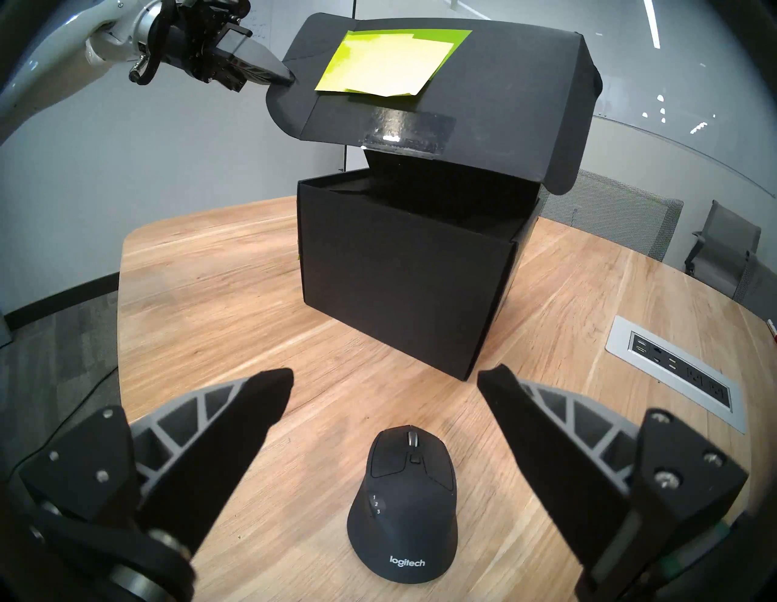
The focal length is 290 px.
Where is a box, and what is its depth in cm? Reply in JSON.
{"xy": [411, 243], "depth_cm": 25.9}
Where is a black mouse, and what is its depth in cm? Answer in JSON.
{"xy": [403, 529], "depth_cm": 15.0}
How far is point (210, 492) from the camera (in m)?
0.064
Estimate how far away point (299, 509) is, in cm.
18.2
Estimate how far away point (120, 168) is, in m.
1.291
